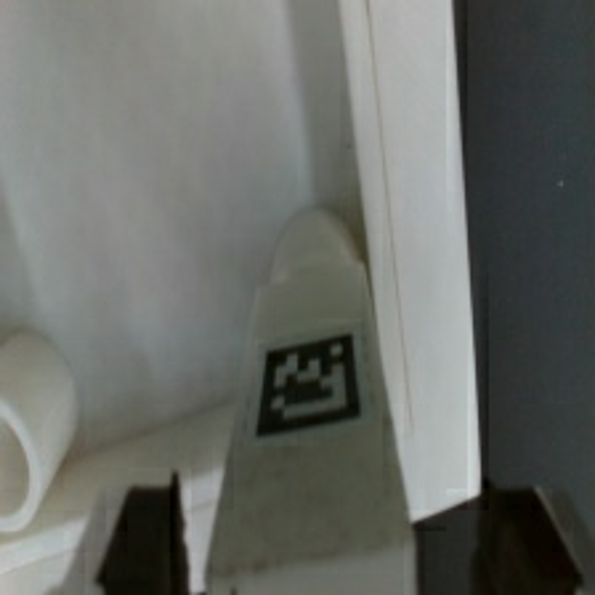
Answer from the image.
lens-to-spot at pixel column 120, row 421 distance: 17.1 cm
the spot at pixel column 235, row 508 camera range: 7.6 cm
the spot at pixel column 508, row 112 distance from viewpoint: 14.6 cm
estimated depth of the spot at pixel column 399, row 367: 13.6 cm
